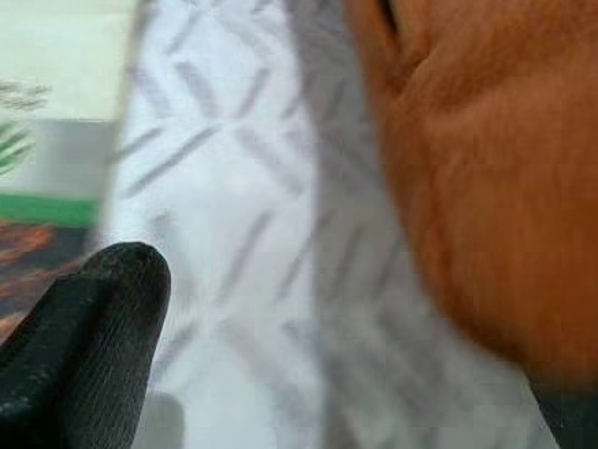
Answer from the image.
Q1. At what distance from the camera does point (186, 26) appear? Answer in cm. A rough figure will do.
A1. About 22 cm from the camera.

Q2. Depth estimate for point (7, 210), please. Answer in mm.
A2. Roughly 155 mm.

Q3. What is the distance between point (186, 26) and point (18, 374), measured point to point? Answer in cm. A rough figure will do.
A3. It comes to 19 cm.

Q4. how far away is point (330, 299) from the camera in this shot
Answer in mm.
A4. 161 mm or so.

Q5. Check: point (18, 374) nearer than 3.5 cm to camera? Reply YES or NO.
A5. NO

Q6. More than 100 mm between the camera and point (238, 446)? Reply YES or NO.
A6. YES

